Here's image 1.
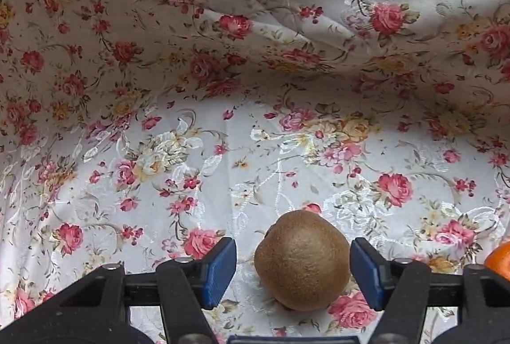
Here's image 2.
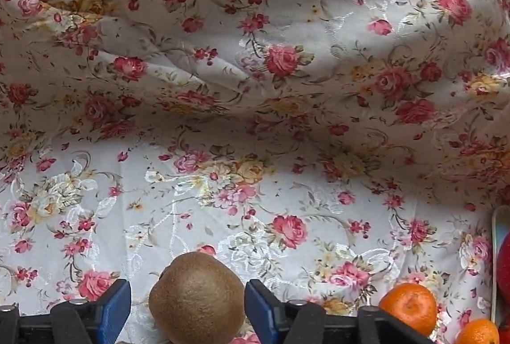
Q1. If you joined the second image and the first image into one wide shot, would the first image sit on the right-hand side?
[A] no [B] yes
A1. [A]

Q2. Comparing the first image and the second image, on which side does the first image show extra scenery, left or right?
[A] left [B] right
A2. [A]

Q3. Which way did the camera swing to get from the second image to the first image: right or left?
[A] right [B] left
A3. [B]

